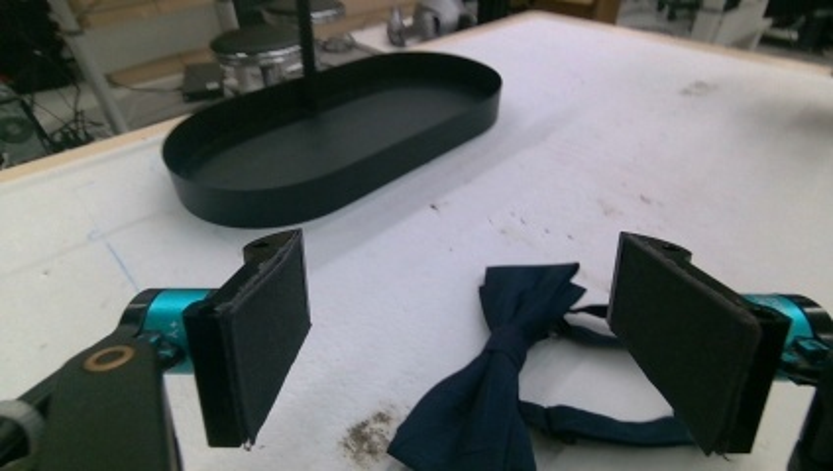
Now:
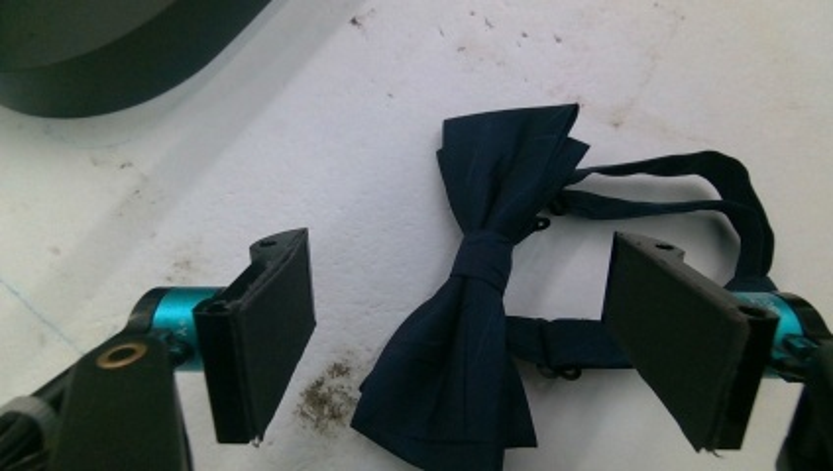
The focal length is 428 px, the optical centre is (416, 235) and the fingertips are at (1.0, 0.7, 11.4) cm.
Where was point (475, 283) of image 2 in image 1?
[499, 355]
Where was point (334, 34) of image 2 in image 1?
[418, 211]
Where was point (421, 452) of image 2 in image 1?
out of view
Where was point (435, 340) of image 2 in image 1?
[462, 391]
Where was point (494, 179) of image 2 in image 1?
[519, 299]
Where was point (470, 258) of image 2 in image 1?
[497, 340]
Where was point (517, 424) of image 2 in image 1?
[522, 460]
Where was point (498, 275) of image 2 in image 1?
[516, 354]
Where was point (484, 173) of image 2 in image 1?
[512, 295]
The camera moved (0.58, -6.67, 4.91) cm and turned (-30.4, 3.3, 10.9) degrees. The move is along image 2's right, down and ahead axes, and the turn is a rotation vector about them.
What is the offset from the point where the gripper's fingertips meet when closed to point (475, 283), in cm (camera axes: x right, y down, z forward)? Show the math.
Same point in image 1: (499, 355)
Lens distortion: small
Corrected for the turn = (499, 355) rotated by (30.4, -3.3, -10.9) degrees = (473, 108)
Disparity in y = 108 − 283 = -175 px
Pixels from centre = 108 − 235 = -127 px
Depth = (focal length × move down − pixels from centre × move ahead) / disparity = (428 × (-6.67) − (-127) × 4.91) / (-175) = (-2854.76 − (-623.57)) / (-175) = -2231.19 / (-175) = 12.7 cm
Right of the camera = (x − centre x) × depth / focal length = (475 − 416) × 12.7 / 428 = 1.8 cm
Down from the camera = (y − centre y) × depth / focal length = (283 − 235) × 12.7 / 428 = 1.4 cm
Offset = (right, down, depth) − fingertips = (1.8, 1.4, 12.7) − (1.0, 0.7, 11.4) = (0.8, 0.7, 1.3) cm
Is that point where the fingertips would close? maybe
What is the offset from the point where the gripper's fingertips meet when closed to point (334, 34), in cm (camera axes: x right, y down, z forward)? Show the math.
Same point in image 1: (418, 211)
Lens distortion: small
Corrected for the turn = (418, 211) rotated by (30.4, -3.3, -10.9) degrees = (360, -45)
Disparity in y = -45 − 34 = -79 px
Pixels from centre = -45 − 235 = -280 px
Depth = (focal length × move down − pixels from centre × move ahead) / disparity = (428 × (-6.67) − (-280) × 4.91) / (-79) = (-2854.76 − (-1374.8)) / (-79) = -1479.96 / (-79) = 18.7 cm
Right of the camera = (x − centre x) × depth / focal length = (334 − 416) × 18.7 / 428 = -3.6 cm
Down from the camera = (y − centre y) × depth / focal length = (34 − 235) × 18.7 / 428 = -8.8 cm
Offset = (right, down, depth) − fingertips = (-3.6, -8.8, 18.7) − (1.0, 0.7, 11.4) = (-4.6, -9.5, 7.3) cm
Is that point where the fingertips would close? no
